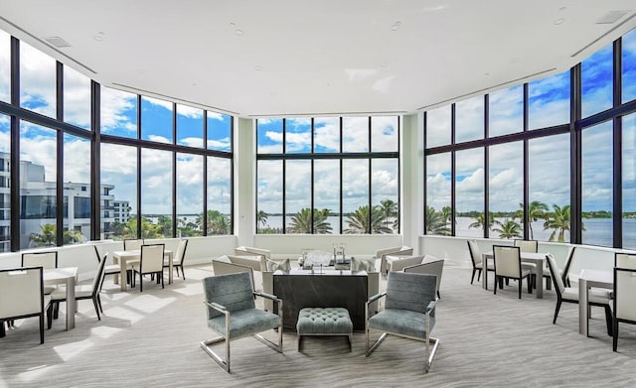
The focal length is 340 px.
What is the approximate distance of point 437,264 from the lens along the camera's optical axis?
5535 mm

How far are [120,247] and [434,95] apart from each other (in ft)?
27.2

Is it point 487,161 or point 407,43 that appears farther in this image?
point 487,161

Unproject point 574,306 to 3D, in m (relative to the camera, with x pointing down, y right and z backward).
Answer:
(1.83, 4.19, -5.55)

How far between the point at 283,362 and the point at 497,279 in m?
4.78

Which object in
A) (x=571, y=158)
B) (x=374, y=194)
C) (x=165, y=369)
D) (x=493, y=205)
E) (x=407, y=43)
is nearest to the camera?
(x=165, y=369)

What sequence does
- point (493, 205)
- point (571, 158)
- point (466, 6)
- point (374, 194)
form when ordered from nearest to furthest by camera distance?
point (466, 6), point (571, 158), point (493, 205), point (374, 194)

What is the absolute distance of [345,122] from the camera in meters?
10.5

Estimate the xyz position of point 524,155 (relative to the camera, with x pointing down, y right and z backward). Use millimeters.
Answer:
(-941, 5006, -8266)

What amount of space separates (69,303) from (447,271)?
7.52m

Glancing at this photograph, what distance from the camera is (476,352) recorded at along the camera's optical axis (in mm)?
3783

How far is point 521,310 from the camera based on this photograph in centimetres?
536

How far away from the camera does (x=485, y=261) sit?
21.8 ft

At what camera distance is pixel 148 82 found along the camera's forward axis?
721 centimetres

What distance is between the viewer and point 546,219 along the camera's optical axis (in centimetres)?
787

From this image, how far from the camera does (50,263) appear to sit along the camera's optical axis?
530 cm

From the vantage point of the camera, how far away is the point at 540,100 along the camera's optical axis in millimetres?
7961

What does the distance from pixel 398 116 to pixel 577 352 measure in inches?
302

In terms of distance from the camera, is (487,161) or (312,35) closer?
(312,35)

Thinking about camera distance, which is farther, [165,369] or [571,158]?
[571,158]

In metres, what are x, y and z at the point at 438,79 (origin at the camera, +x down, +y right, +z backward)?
(-2.41, 2.55, -7.18)

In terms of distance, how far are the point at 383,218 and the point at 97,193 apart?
759 centimetres

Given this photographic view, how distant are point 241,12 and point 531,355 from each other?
5479 millimetres
